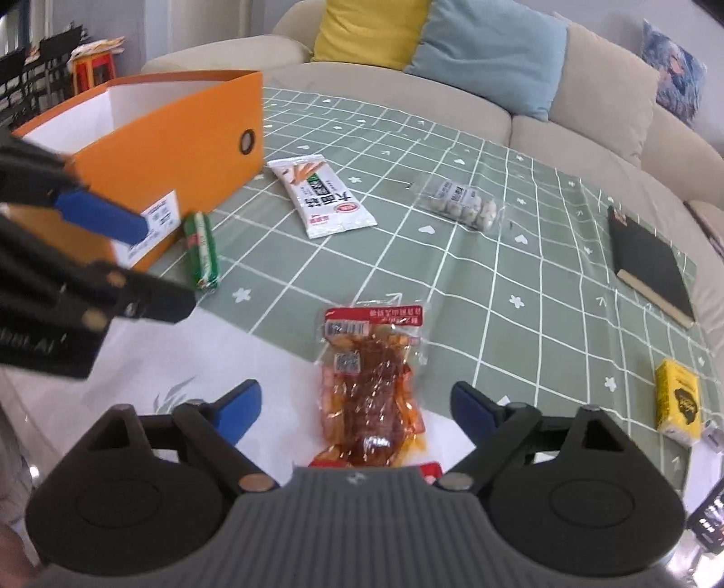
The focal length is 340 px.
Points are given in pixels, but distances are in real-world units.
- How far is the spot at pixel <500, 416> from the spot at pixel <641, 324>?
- 31 cm.
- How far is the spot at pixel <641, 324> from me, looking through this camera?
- 26 cm.
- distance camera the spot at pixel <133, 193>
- 19 cm.
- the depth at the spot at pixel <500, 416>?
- 9 cm.
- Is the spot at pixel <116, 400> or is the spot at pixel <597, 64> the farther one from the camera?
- The spot at pixel <597, 64>.
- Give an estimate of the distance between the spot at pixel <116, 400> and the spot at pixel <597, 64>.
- 128 cm.
